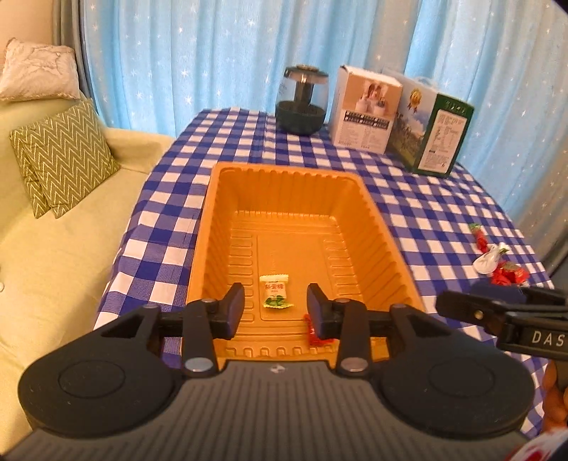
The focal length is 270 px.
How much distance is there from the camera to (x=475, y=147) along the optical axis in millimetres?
760

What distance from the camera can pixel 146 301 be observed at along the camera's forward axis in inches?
10.14

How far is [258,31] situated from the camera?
28.03 inches

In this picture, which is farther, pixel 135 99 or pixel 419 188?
pixel 135 99

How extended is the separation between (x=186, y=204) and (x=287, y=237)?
159mm

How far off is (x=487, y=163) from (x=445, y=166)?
0.478 meters

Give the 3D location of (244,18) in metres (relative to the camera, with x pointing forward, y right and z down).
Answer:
(0.690, -0.109, -0.692)

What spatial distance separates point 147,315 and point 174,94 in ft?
3.532

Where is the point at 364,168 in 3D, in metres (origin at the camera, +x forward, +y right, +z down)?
(0.534, 0.186, -0.120)

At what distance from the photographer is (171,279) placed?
0.284 m

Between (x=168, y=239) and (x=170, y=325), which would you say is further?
(x=168, y=239)

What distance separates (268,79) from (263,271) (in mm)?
747

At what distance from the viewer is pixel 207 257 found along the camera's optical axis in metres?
0.239

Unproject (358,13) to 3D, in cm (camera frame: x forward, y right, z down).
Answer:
(63.8, 27.1, -69.8)

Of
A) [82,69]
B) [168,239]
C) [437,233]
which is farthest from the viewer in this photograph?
[82,69]

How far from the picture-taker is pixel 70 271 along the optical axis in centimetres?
61.6

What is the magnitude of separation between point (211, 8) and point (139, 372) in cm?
102.8

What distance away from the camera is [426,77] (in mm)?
668

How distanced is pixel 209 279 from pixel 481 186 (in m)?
0.737

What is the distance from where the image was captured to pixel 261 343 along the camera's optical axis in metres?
0.245

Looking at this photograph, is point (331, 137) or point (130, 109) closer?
point (331, 137)

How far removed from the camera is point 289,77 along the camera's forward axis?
21.61 inches

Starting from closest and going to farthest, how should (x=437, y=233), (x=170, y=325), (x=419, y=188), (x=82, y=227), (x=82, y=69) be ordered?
1. (x=170, y=325)
2. (x=437, y=233)
3. (x=419, y=188)
4. (x=82, y=227)
5. (x=82, y=69)
